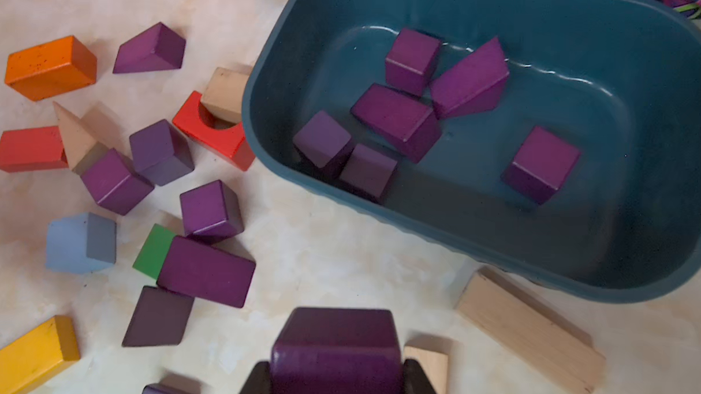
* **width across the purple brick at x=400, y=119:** 3.3 cm
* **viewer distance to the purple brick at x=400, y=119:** 26.2 cm
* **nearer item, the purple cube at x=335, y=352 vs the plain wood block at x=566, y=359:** The purple cube
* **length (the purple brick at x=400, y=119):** 6.1 cm
